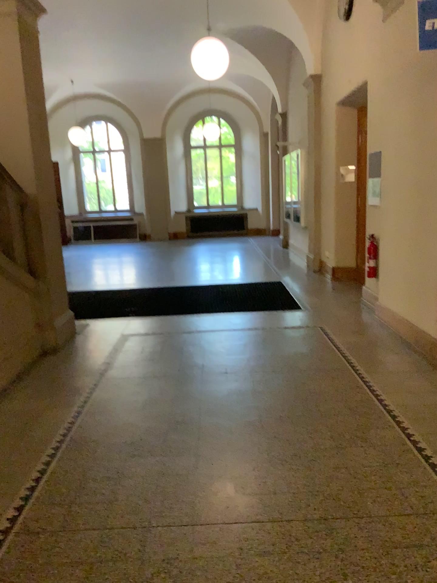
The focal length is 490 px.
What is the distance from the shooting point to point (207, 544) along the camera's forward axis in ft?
6.72

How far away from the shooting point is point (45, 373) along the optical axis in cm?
412

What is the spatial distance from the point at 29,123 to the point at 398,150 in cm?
339

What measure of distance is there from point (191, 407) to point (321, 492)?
1216 millimetres

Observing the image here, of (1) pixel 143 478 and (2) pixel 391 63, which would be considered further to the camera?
(2) pixel 391 63

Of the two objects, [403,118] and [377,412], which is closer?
[377,412]

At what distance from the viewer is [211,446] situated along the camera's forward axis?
282 cm

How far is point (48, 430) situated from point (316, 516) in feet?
5.84

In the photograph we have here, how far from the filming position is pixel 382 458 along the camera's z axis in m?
2.62

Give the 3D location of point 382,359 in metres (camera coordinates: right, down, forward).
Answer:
(1.38, 0.62, 4.05)

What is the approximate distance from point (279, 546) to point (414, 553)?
53cm

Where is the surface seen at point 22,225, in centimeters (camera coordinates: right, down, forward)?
(-176, -54, 439)

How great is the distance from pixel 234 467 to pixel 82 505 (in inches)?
31.3

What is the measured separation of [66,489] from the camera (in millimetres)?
2461

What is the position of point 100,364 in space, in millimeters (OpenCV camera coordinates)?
(-1033, 697, 4270)

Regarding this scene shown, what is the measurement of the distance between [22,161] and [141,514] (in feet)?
11.2

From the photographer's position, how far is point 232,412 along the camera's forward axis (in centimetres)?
325

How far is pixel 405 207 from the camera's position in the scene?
439 centimetres

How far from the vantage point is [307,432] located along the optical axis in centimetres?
292

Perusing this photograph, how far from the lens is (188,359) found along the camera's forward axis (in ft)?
14.1

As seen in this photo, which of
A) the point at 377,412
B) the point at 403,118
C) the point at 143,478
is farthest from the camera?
the point at 403,118

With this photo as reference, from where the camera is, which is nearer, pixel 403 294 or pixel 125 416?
pixel 125 416

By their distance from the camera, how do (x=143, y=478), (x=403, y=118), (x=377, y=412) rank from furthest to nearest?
(x=403, y=118), (x=377, y=412), (x=143, y=478)
